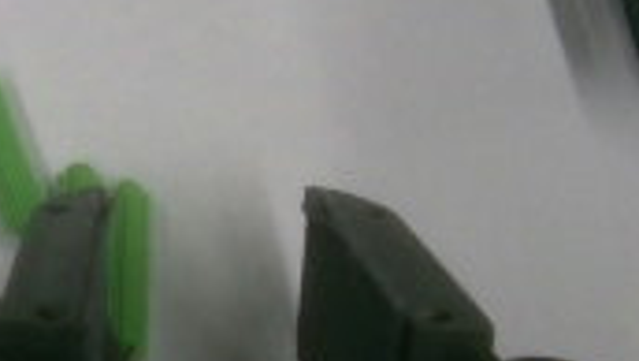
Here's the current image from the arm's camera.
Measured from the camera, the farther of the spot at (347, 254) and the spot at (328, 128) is the spot at (328, 128).
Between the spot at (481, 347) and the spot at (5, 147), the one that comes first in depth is the spot at (481, 347).
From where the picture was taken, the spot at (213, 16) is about 124 mm away.
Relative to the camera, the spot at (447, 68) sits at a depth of 132 mm.
